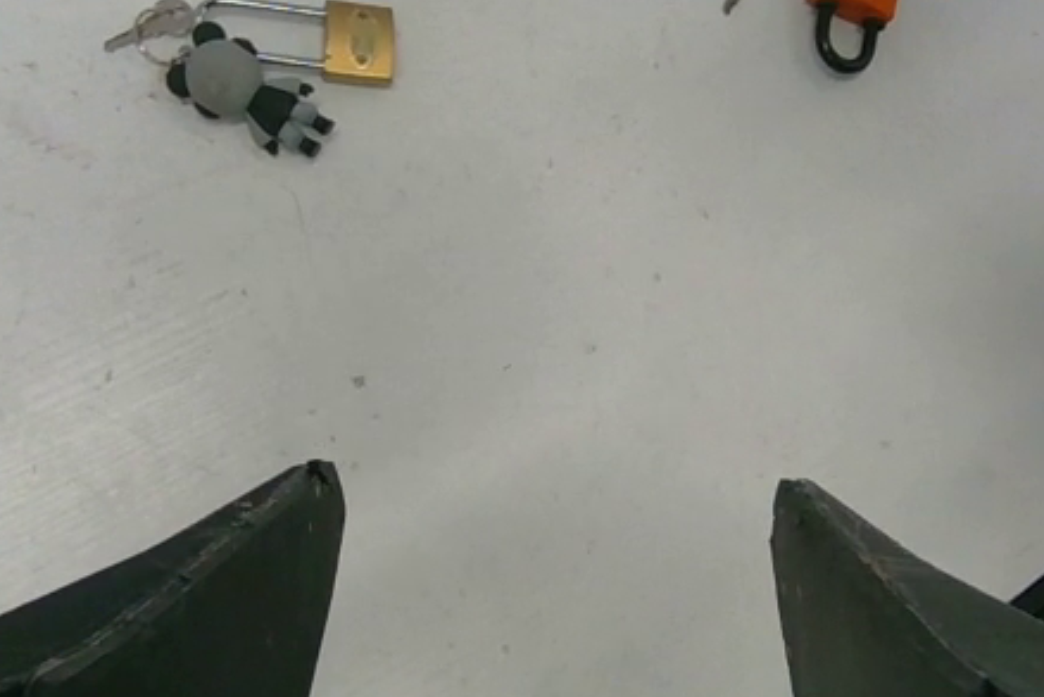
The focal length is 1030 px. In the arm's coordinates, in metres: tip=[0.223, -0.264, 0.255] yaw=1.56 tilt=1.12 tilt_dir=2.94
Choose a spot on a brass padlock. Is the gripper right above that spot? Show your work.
Brass padlock: pixel (357, 60)
Where the gripper would land: (326, 544)
Error right in the picture ≈ -0.002 m
Error up in the picture ≈ 0.182 m
Picture right, in the arm's axes = (cos(yaw), sin(yaw)) = (cos(1.56), sin(1.56)) = (0.011, 1.000)
Picture up, in the arm's axes = (-sin(yaw), cos(yaw)) = (-1.000, 0.011)
Move = error right · picture right + error up · picture up = -0.002 · (0.011, 1.000) + 0.182 · (-1.000, 0.011) = (-0.182, 0.000) m
Target = tip + move = (0.223, -0.264) + (-0.182, 0.000) = (0.041, -0.264) m
Length of the move = √((-0.182)² + 0.000²) = 0.182 m
Lined up (within 0.02 m)? 0.182 ≥ 0.02, so no
